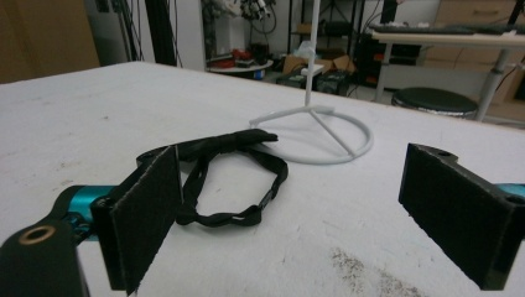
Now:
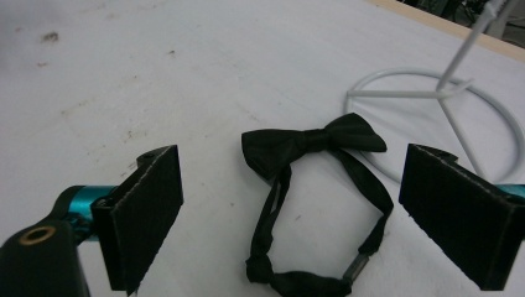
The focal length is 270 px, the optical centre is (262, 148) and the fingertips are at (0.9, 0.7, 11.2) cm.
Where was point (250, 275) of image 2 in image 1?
[179, 219]
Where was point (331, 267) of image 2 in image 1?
[246, 208]
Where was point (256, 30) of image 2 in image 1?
[178, 101]
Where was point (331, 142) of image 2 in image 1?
[238, 140]
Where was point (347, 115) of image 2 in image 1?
[250, 129]
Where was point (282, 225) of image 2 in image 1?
[206, 196]
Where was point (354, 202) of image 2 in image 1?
[261, 175]
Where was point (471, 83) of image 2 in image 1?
[332, 109]
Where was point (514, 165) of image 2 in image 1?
[366, 143]
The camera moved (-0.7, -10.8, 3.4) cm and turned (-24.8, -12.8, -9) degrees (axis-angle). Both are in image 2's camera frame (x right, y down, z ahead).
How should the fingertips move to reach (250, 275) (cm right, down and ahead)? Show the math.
Same point in image 1: (179, 219)
Lens distortion: small
Corrected for the turn = (179, 219) rotated by (24.8, 12.8, 9) degrees = (242, 91)
Disparity in y = 91 - 275 = -184 px
Pixels from centre = 91 - 148 = -57 px
Depth = (focal length * move down - pixels from centre * move ahead) / disparity = (270 * (-10.8) - (-57) * 3.4) / (-184) = (-2916 - (-193.8)) / (-184) = -2722.2 / (-184) = 14.8 cm
Right of the camera = (x - centre x) * depth / focal length = (250 - 262) * 14.8 / 270 = -0.7 cm
Down from the camera = (y - centre y) * depth / focal length = (275 - 148) * 14.8 / 270 = 7.0 cm
Offset = (right, down, depth) - fingertips = (-0.7, 7.0, 14.8) - (0.9, 0.7, 11.2) = (-1.6, 6.3, 3.6) cm
Between the fingers? no
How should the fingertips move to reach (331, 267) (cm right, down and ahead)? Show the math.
Same point in image 1: (246, 208)
Lens distortion: small
Corrected for the turn = (246, 208) rotated by (24.8, 12.8, 9) degrees = (308, 91)
Disparity in y = 91 - 267 = -176 px
Pixels from centre = 91 - 148 = -57 px
Depth = (focal length * move down - pixels from centre * move ahead) / disparity = (270 * (-10.8) - (-57) * 3.4) / (-176) = (-2916 - (-193.8)) / (-176) = -2722.2 / (-176) = 15.5 cm
Right of the camera = (x - centre x) * depth / focal length = (331 - 262) * 15.5 / 270 = 4.0 cm
Down from the camera = (y - centre y) * depth / focal length = (267 - 148) * 15.5 / 270 = 6.8 cm
Offset = (right, down, depth) - fingertips = (4.0, 6.8, 15.5) - (0.9, 0.7, 11.2) = (3.1, 6.1, 4.3) cm
Between the fingers? no
